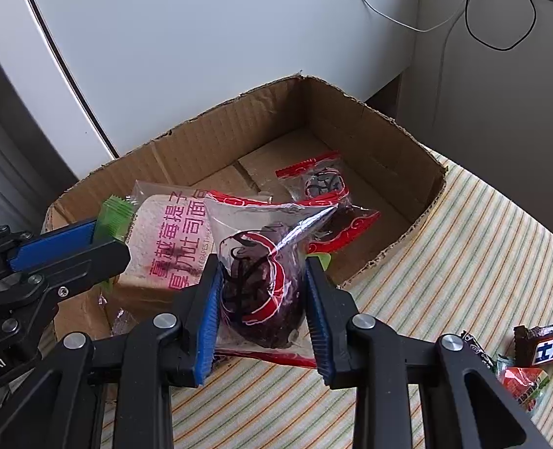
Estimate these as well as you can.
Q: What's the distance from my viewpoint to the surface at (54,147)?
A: 183 mm
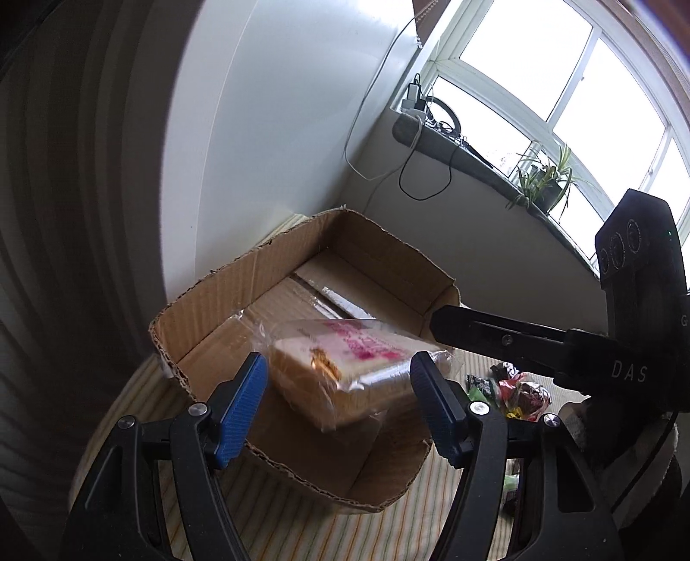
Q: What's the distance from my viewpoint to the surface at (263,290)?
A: 238 mm
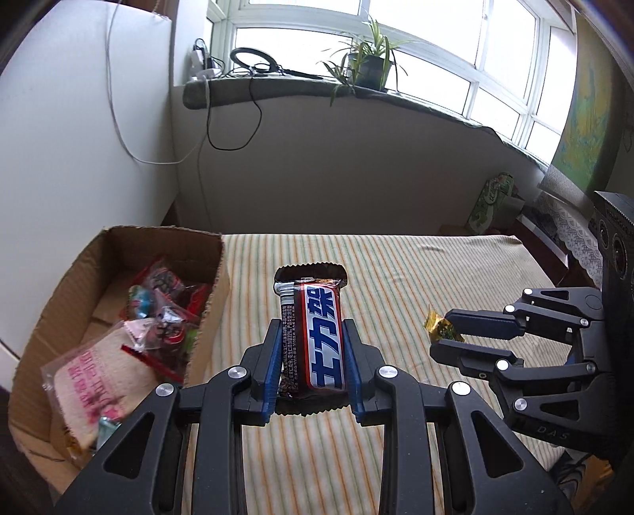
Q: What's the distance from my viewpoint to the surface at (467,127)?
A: 588 mm
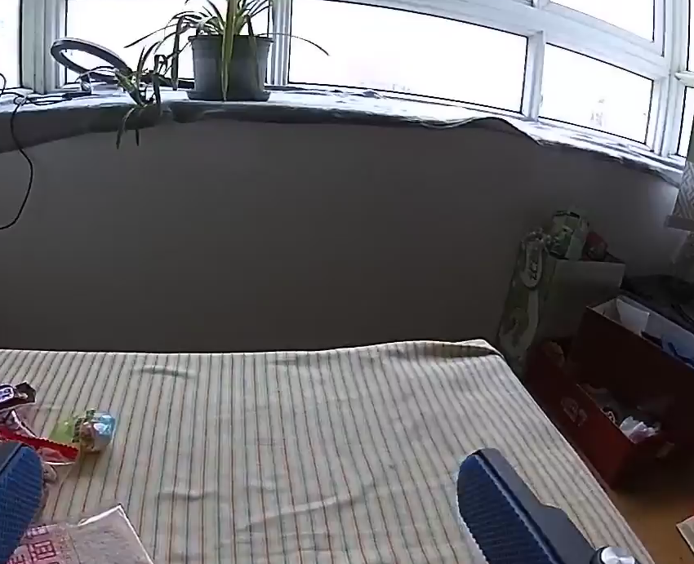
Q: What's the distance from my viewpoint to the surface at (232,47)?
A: 693 mm
